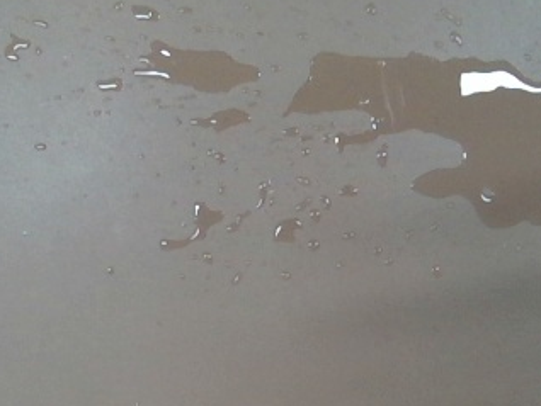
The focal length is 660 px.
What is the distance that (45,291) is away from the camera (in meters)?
0.61

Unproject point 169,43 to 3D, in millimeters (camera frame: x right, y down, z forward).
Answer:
(-91, -140, 604)

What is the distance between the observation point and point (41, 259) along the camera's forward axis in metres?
0.61

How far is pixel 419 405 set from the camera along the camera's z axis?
628 millimetres

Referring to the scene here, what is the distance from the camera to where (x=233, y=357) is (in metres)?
0.62

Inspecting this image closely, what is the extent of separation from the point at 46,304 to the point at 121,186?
0.440 ft

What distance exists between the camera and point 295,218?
0.61 meters

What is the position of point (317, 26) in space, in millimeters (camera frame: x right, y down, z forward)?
(40, -154, 609)

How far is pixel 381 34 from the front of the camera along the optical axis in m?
0.61

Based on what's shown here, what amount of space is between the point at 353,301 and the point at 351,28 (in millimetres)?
247

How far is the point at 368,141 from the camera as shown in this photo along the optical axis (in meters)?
0.61

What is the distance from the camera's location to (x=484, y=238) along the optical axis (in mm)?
624

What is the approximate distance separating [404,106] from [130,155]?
25.2 cm

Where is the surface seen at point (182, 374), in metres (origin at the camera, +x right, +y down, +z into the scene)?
(-0.084, 0.165, 0.617)

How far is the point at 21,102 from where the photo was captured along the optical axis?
600 millimetres

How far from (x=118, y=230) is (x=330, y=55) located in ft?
0.82

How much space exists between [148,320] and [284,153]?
0.659 ft

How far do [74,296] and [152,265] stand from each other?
0.08 meters
